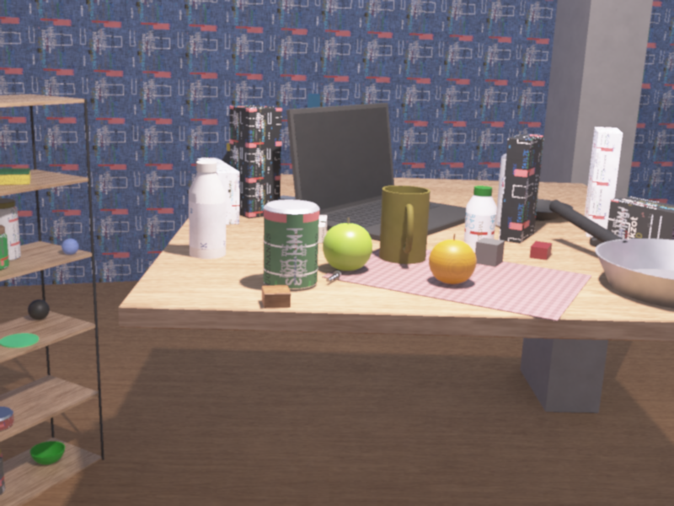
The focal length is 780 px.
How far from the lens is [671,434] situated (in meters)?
2.506

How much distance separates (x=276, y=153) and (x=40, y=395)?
115.0 centimetres

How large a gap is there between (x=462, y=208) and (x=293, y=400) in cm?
131.8

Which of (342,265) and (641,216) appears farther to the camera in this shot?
(641,216)

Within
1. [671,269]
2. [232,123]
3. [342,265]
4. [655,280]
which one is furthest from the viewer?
[232,123]

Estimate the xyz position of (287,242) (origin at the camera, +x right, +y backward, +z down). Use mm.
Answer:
(-64, -1010, -14)

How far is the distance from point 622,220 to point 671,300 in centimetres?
36.0

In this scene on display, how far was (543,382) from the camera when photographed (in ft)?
8.715

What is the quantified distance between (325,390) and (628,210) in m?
1.606

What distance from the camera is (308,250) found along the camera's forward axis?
3.356 ft

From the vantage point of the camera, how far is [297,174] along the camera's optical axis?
4.582ft

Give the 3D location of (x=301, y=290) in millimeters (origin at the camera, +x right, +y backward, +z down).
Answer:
(-48, -1036, 50)

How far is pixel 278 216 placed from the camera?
1005 mm

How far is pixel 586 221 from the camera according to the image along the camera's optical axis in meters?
1.253

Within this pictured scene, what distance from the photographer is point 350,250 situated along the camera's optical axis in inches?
43.04

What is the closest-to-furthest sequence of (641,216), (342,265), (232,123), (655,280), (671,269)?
(655,280) → (342,265) → (671,269) → (641,216) → (232,123)

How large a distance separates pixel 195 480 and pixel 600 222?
134.0 centimetres

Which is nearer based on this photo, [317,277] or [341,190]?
[317,277]

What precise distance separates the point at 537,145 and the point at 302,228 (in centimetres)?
52.2

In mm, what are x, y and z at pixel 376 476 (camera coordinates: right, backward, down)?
(111, -2200, 632)

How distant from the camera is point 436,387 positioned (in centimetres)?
279.6

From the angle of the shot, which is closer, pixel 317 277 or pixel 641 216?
pixel 317 277

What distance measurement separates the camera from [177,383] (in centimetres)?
275.6
